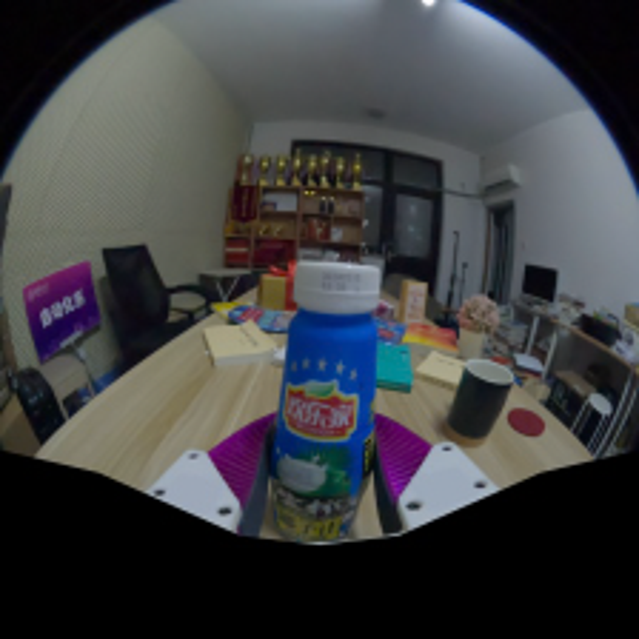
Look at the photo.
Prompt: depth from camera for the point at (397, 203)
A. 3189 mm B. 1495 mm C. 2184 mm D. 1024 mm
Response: A

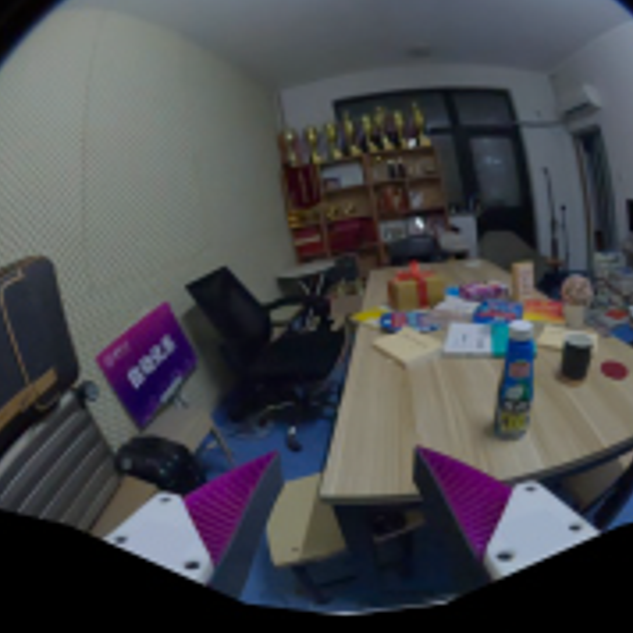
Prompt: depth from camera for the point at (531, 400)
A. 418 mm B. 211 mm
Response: A

